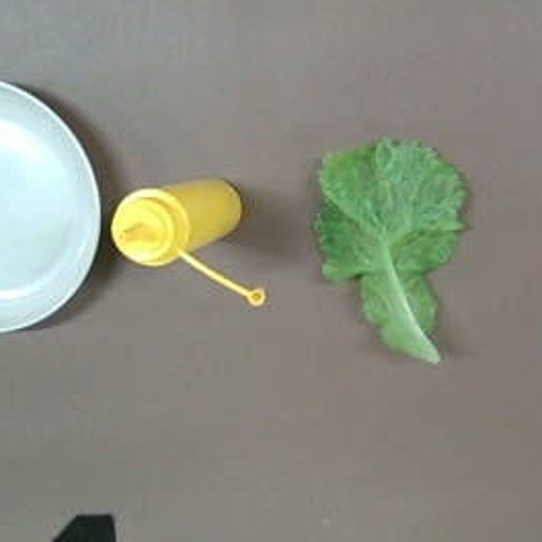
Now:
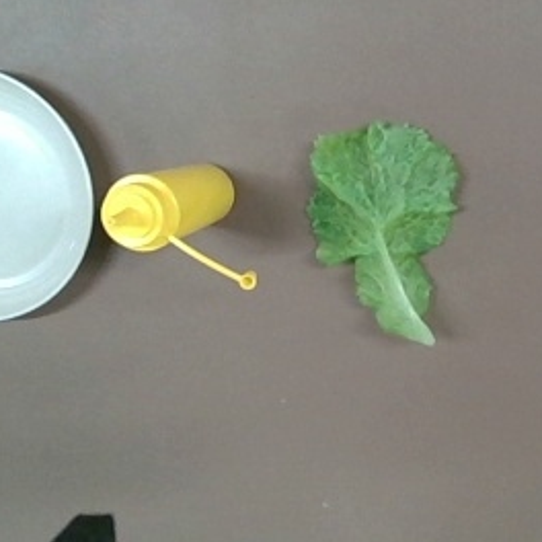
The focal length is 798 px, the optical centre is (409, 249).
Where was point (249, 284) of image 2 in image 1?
[257, 300]
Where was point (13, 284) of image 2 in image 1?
[18, 295]
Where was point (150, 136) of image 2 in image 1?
[159, 150]
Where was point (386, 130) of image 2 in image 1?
[395, 148]
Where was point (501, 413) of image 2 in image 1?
[505, 431]
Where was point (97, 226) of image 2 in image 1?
[105, 240]
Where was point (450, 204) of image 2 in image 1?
[457, 222]
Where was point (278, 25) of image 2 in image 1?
[288, 42]
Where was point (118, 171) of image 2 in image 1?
[126, 184]
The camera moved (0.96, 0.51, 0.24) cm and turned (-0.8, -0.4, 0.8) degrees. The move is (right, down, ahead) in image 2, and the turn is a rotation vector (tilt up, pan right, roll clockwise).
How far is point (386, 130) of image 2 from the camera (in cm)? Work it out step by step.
In image 1: (395, 148)
Lens distortion: small
Corrected for the turn = (395, 148) rotated by (0.8, 0.4, -0.8) degrees = (399, 137)
Parallax in x = 399 - 386 = 13 px
Pixels from centre = 399 - 409 = -10 px
Depth = (focal length · move right - pixels from centre · move ahead) / parallax = (798 · 0.96 - (-10) · 0.24) / 13 = (766.08 - (-2.4)) / 13 = 768.48 / 13 = 59.1 cm
